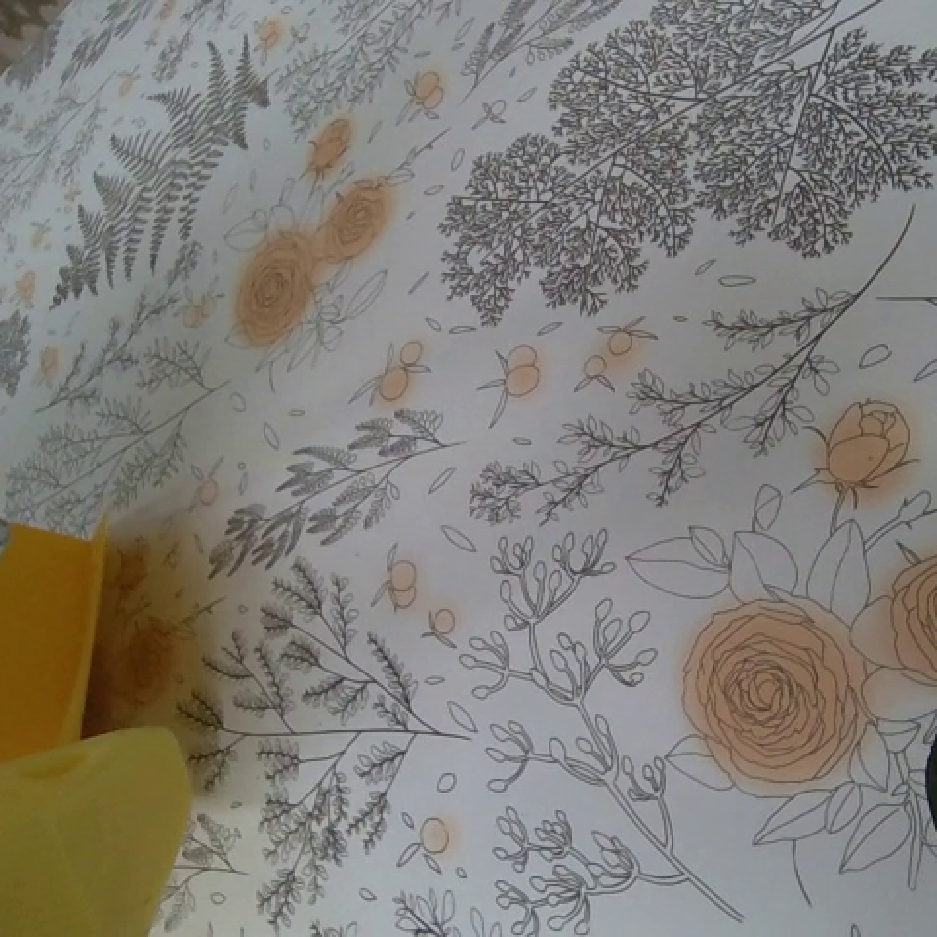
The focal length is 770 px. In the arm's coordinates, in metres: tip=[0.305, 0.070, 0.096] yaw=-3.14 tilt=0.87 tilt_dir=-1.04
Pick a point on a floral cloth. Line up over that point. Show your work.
Floral cloth: at (602, 410)
Going straight down, the gripper lands at: (762, 724)
Offset right in the image ≈ -0.035 m
Offset up in the image ≈ 0.077 m
Image right, in the arm's axes = (cos(yaw), sin(yaw)) = (cos(-3.14), sin(-3.14)) = (-1.000, -0.002)
Image up, in the arm's axes = (-sin(yaw), cos(yaw)) = (0.002, -1.000)
Move = offset right · image right + offset up · image up = -0.035 · (-1.000, -0.002) + 0.077 · (0.002, -1.000) = (0.035, -0.077) m
Goal = tip + move = (0.305, 0.070) + (0.035, -0.077) = (0.340, -0.007) m
Distance to move = √(0.035² + (-0.077)²) = 0.085 m
Lined up already (within 0.02 m)? 0.085 ≥ 0.02, so no
